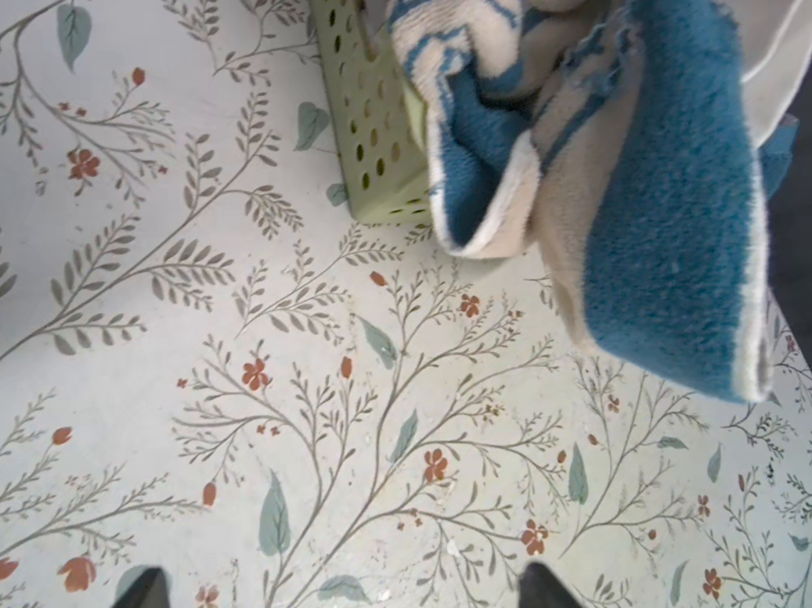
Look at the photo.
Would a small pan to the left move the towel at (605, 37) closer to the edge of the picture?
Yes.
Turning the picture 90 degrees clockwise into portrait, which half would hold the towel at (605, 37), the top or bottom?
Bottom.
